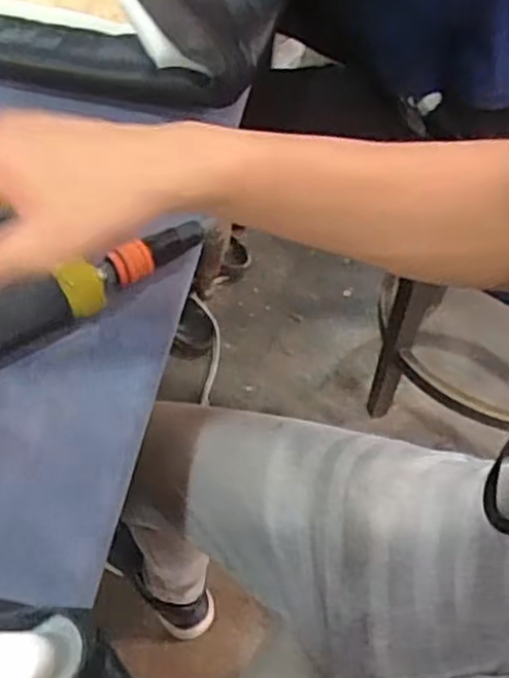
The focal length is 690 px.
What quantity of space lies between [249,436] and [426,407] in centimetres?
83.3

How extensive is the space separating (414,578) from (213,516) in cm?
16.2

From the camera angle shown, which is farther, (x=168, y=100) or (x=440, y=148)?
(x=168, y=100)

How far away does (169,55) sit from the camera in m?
0.497

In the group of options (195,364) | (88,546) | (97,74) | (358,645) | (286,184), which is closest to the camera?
(286,184)

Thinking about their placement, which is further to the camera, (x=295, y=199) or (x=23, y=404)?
(x=23, y=404)

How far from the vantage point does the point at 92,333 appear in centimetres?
45.7

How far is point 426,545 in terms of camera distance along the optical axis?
0.493 m

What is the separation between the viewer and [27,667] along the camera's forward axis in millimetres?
273

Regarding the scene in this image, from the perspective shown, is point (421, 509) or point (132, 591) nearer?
point (421, 509)

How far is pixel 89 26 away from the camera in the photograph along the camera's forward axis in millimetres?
581

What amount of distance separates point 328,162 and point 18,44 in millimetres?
378

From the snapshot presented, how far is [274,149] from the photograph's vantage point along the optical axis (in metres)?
0.344

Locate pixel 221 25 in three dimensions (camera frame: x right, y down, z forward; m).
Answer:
(-0.029, -0.256, 0.547)

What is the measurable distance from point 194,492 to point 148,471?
0.157 feet

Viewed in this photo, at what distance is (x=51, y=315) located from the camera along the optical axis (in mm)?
448

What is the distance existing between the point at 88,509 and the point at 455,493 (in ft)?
0.871

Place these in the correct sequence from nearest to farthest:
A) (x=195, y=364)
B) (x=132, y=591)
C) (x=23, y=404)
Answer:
(x=23, y=404) < (x=132, y=591) < (x=195, y=364)

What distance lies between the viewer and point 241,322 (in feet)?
4.740

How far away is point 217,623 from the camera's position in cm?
110.7

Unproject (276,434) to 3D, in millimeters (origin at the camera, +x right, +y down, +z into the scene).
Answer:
(16, 78, 578)

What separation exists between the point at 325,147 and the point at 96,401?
0.210m

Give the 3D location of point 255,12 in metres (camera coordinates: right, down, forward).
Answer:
(-0.001, -0.285, 0.589)
